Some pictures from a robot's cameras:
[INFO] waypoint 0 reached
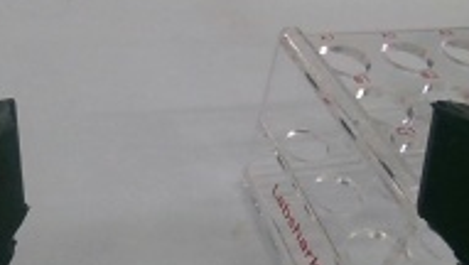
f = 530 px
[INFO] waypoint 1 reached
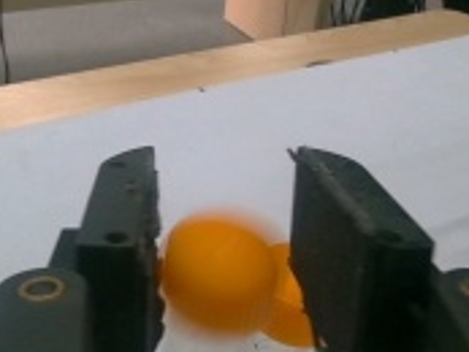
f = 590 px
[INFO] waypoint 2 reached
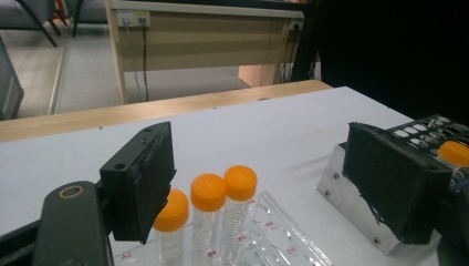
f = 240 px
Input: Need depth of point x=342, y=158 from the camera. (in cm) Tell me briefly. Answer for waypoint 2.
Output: About 26.9 centimeters from the camera.
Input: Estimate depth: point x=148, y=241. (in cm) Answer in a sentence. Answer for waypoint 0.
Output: It's 19.2 centimeters away.
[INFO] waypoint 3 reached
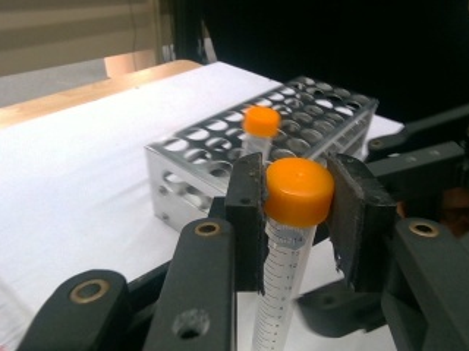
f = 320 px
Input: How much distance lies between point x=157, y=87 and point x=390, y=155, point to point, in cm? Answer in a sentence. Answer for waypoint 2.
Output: That's roughly 212.1 centimeters.
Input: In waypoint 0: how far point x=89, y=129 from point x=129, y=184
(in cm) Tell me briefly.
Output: About 3.7 centimeters.
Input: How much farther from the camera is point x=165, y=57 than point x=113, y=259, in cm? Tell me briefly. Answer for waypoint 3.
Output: Approximately 157.6 centimeters.
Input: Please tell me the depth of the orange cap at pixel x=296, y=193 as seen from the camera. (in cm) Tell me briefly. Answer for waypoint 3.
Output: Looks like 9.3 centimeters.
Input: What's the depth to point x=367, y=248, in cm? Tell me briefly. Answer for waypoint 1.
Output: Looks like 8.1 centimeters.
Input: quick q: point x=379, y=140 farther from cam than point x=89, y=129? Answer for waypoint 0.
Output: No.
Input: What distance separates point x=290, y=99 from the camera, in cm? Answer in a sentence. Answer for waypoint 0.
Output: The depth is 20.0 centimeters.
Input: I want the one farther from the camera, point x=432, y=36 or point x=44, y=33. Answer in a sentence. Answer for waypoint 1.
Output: That's point x=44, y=33.
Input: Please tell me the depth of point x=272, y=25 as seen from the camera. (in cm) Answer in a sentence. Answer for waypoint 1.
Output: The depth is 208.9 centimeters.
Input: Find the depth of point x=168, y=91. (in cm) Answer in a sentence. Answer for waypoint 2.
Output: It's roughly 201.5 centimeters from the lens.
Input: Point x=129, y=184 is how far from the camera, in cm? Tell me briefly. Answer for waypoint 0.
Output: About 21.0 centimeters.
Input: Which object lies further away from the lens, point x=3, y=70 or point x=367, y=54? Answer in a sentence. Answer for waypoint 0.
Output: I'd go with point x=3, y=70.
